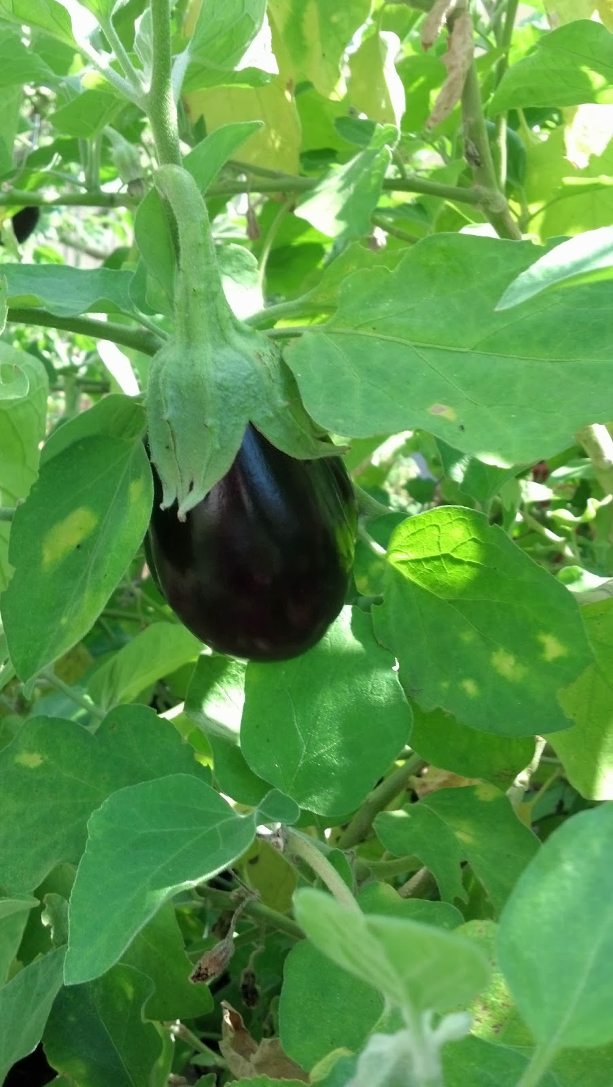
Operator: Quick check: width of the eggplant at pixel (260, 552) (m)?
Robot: about 0.09 metres
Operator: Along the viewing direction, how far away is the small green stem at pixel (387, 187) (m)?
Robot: about 0.84 metres
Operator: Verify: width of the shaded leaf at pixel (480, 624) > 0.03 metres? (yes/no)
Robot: yes
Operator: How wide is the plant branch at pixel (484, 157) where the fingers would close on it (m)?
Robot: about 0.01 metres
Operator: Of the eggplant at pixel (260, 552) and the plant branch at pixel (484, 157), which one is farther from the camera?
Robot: the plant branch
